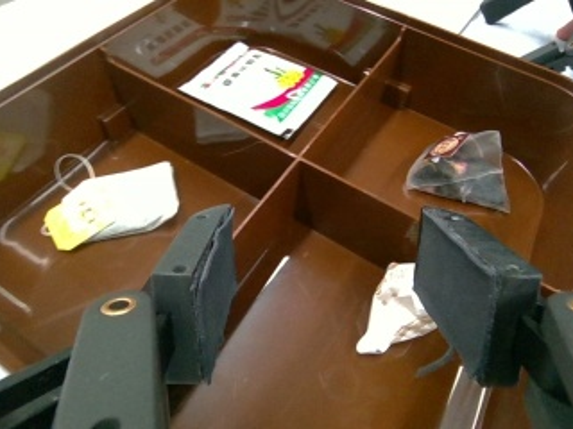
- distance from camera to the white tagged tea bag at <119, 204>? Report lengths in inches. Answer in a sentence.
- The estimated depth of the white tagged tea bag at <119, 204> from the camera is 8.0 in.
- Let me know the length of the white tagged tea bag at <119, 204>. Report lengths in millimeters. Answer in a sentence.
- The object referred to as the white tagged tea bag at <119, 204> is roughly 67 mm long.
